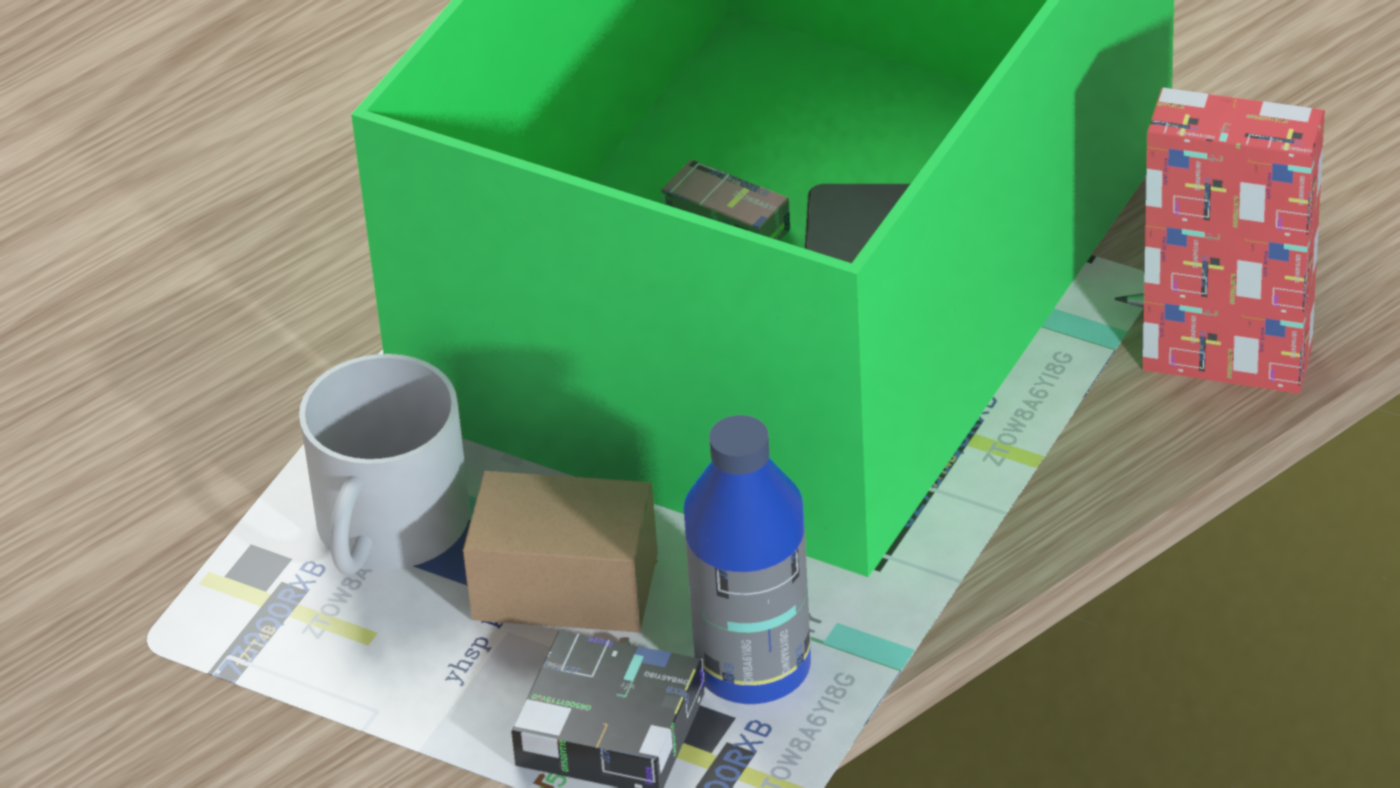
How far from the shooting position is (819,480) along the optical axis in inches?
96.39

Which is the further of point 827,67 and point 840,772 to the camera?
point 840,772

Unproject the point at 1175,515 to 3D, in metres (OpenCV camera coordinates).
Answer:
(0.259, 0.066, 2.511)

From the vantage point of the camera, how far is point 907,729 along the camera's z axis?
11.534 feet

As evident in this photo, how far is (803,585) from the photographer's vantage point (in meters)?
2.38

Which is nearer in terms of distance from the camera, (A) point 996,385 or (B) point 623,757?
(B) point 623,757

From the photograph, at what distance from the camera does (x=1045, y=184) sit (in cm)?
255.0

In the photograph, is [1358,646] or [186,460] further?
[1358,646]

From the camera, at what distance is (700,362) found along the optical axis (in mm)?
2433

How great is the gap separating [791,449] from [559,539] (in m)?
0.13

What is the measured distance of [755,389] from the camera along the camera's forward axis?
2.43 metres

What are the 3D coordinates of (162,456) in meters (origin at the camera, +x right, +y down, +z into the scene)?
(-0.301, 0.035, 2.578)

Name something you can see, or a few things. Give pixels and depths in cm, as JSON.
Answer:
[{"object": "bottle", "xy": [747, 569], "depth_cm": 234.8}]

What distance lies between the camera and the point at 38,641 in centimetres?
247.9

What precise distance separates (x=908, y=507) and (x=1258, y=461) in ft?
0.65

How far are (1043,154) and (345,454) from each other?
41.8 centimetres

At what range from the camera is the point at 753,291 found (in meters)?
2.38

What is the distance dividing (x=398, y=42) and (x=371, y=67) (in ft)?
0.09
